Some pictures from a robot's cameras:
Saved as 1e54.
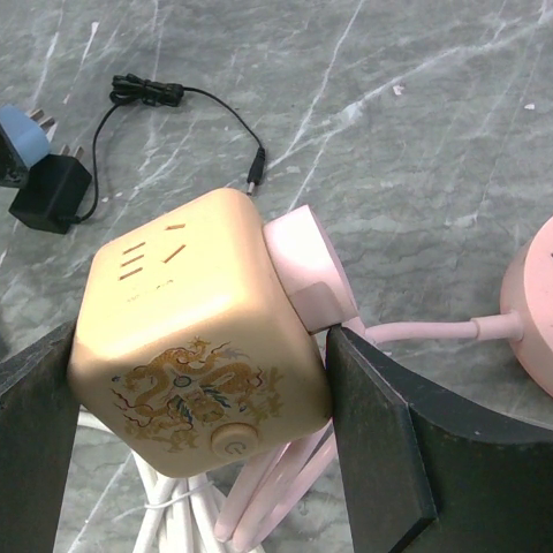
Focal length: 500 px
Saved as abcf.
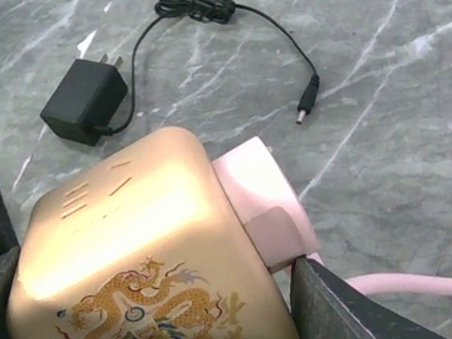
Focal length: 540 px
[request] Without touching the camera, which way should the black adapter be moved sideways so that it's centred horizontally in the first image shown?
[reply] Right
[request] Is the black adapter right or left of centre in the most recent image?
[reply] Left
